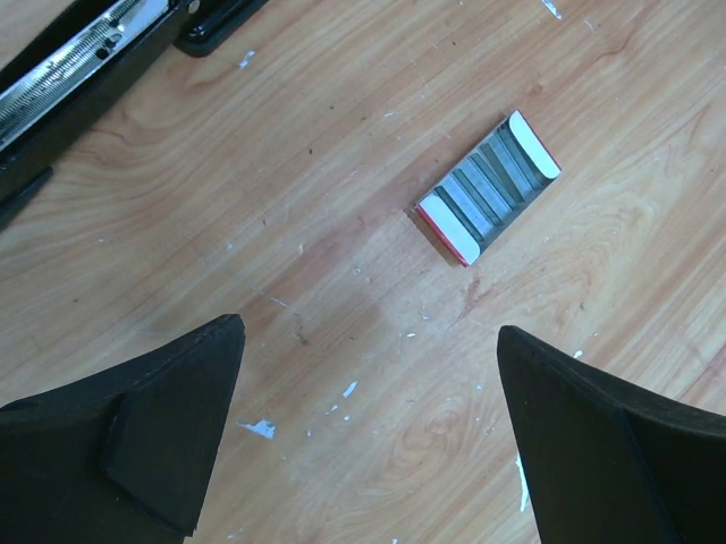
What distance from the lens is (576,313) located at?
236mm

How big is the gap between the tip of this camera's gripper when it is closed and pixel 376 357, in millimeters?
61

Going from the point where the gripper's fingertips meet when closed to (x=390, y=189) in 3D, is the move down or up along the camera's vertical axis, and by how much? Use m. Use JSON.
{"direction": "up", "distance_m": 0.059}

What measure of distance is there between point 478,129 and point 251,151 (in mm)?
110

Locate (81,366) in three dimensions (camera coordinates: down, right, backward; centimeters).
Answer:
(3.6, -11.5, -17.4)

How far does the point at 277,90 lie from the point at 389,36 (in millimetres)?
60

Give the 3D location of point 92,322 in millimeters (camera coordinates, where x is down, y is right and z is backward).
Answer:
(18, -110, -175)

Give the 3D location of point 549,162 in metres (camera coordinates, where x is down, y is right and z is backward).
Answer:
(-0.056, 0.089, -0.218)

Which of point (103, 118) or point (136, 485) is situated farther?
point (103, 118)

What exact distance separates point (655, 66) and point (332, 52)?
186 millimetres

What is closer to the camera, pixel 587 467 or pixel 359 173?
pixel 587 467

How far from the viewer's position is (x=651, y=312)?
250 millimetres

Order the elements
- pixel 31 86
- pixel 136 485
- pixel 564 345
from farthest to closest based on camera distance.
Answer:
pixel 564 345
pixel 31 86
pixel 136 485

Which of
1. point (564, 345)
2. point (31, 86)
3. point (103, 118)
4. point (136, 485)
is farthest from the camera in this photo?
point (564, 345)

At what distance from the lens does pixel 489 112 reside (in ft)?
0.72

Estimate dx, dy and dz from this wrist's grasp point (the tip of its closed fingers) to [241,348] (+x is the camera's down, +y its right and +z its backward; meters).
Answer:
(0.006, -0.043, -0.002)

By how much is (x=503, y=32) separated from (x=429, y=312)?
146 millimetres

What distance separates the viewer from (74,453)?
67 mm

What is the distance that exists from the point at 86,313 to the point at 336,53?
0.15 metres

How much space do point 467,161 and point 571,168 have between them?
0.213 ft

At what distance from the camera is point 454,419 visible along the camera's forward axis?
218mm

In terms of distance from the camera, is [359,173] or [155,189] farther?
[359,173]

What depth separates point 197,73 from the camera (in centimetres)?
18.4

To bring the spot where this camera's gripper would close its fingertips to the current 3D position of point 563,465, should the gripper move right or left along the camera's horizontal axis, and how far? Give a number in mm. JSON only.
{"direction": "right", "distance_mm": 44}

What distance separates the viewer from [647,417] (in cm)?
7.3

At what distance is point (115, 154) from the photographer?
176 mm

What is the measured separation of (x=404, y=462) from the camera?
0.21 m
